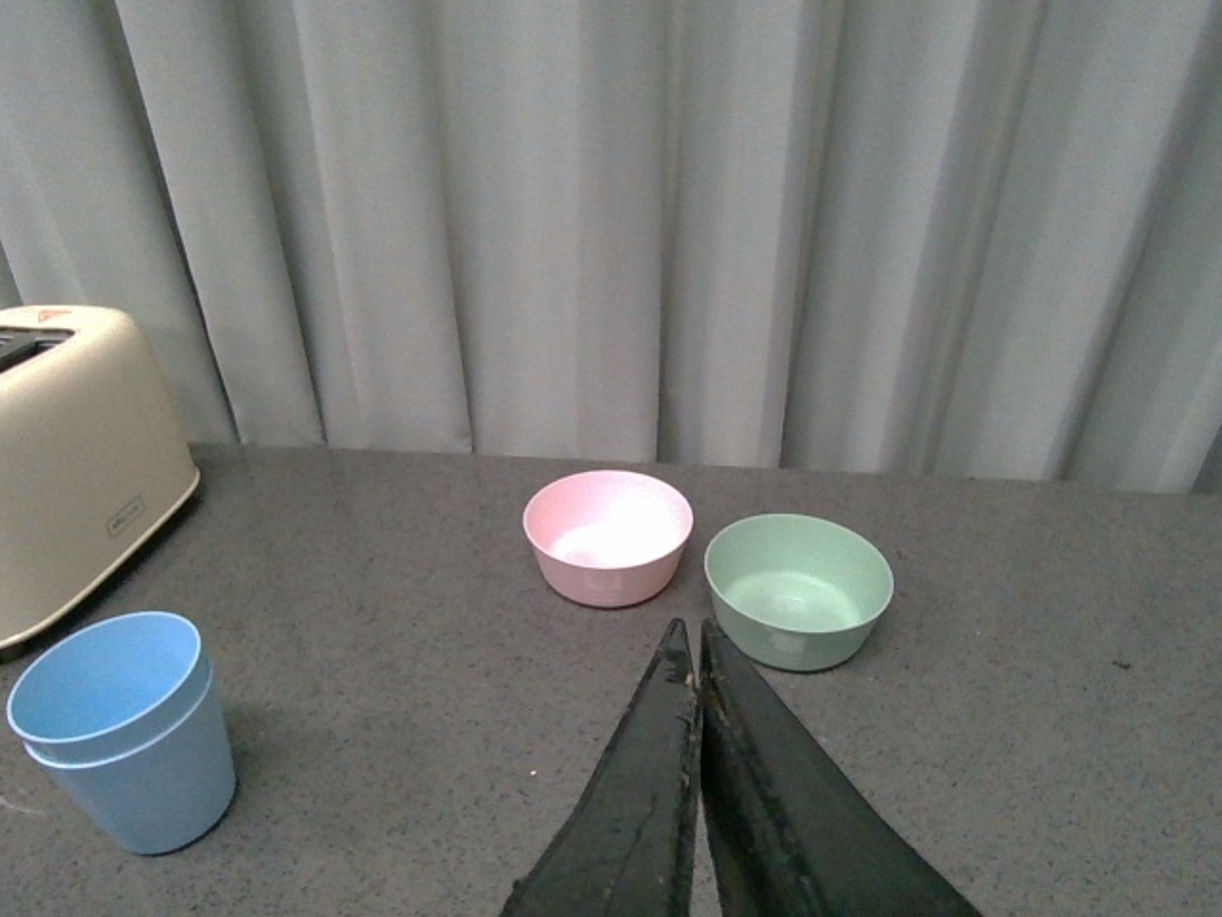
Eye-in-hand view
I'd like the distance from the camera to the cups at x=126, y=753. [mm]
321 mm.
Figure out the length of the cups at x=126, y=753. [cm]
I make the cups at x=126, y=753 about 11.5 cm.
